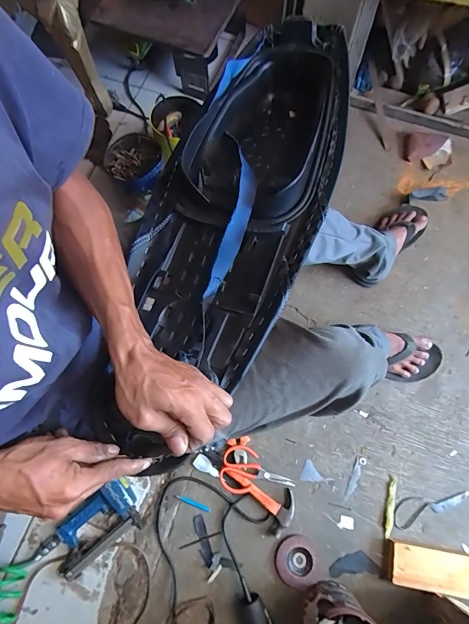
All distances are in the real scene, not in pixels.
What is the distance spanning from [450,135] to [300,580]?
1282 mm

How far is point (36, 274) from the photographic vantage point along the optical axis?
32.2 cm

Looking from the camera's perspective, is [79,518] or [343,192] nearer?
[79,518]

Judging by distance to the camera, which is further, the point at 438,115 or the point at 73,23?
the point at 438,115

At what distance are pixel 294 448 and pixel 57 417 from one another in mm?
578

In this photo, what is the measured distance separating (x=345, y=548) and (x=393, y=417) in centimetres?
31.1

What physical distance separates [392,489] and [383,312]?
0.43 meters

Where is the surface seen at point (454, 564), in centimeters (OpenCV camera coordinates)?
(46.1, 53.1, 73.8)

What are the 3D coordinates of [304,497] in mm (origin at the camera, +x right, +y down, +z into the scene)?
(160, 424, 803)

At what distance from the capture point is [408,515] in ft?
2.60

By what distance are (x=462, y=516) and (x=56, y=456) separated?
882 mm

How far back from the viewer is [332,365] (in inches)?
17.30

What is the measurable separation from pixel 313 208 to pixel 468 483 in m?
0.76

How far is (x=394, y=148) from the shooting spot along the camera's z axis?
1.06 m

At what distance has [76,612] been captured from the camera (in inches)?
28.88

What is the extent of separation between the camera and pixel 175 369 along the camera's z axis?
36.4 centimetres

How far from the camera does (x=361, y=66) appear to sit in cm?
103.0

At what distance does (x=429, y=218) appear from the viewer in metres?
0.98

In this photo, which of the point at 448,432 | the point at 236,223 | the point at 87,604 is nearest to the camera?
the point at 236,223

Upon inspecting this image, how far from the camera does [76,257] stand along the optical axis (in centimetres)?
38.5

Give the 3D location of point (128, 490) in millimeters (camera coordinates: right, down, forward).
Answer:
(-238, 402, 790)

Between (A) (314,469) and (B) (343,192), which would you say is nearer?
(A) (314,469)

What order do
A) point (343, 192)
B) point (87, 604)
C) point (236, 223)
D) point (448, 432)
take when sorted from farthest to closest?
point (343, 192)
point (448, 432)
point (87, 604)
point (236, 223)
